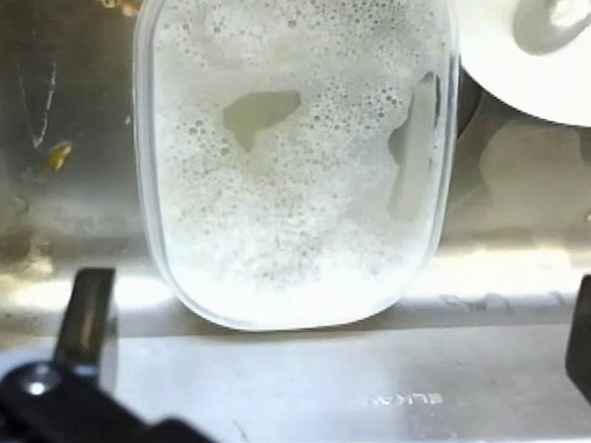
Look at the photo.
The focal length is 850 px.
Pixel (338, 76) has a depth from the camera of 15.8in.
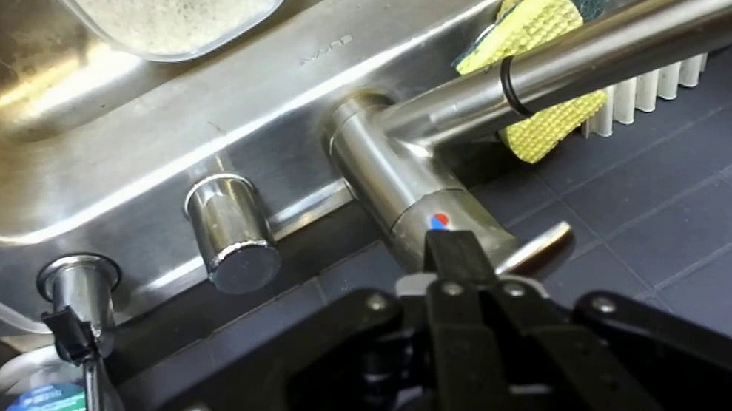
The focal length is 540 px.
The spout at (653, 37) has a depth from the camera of 8.2in.
